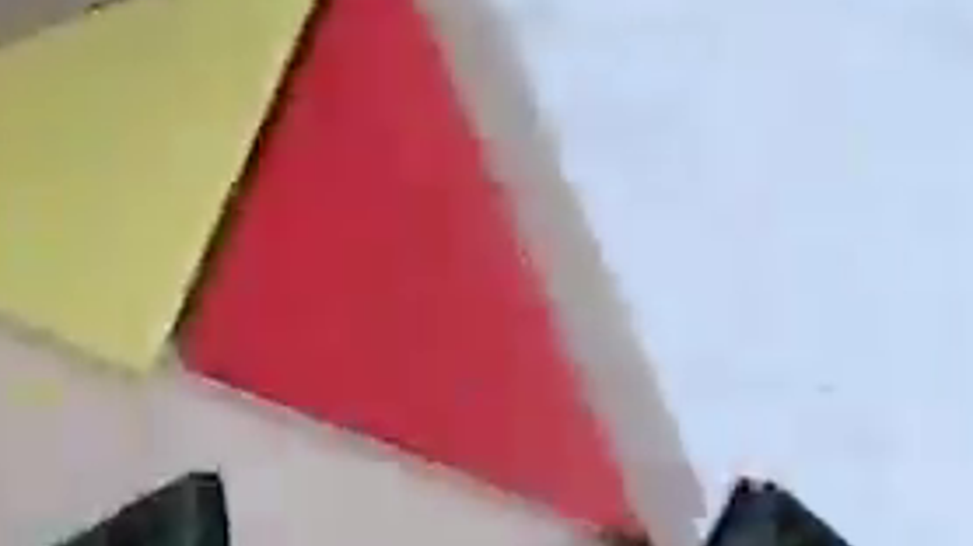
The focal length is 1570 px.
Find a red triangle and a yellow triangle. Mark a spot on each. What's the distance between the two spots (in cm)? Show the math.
Red triangle: at (376, 243), depth ≈ 22.0 cm
Yellow triangle: at (61, 138), depth ≈ 21.9 cm
Gap across the image ≈ 4.6 cm
Depth gap = 22.0 − 21.9 = 0.1 cm
Total distance = √(gap across the image² + depth gap²) = √(4.6² + 0.1²) = 4.6 cm
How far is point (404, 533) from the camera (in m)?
0.22
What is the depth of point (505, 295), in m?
0.22
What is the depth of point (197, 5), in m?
0.22
